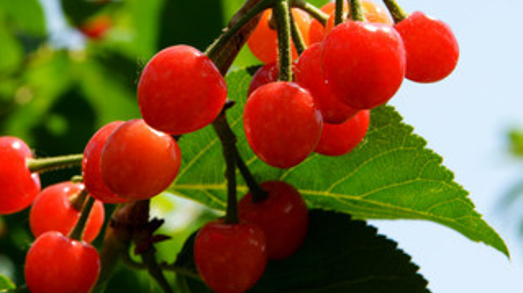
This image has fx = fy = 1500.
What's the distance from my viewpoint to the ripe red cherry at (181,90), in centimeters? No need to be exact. Approx. 24 centimeters.
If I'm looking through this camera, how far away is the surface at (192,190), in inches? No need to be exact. Approx. 11 inches.
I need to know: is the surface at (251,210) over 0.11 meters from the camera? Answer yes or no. Yes.
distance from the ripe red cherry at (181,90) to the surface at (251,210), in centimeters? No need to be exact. Approx. 3 centimeters.
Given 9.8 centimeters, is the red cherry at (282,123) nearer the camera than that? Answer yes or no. No.
